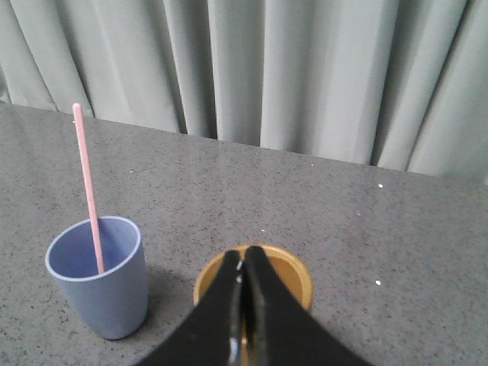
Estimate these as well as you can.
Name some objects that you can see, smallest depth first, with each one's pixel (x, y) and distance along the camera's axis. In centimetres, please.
yellow cup: [292, 271], 27.6 cm
light blue cup: [113, 303], 32.1 cm
gray curtain: [402, 85], 53.9 cm

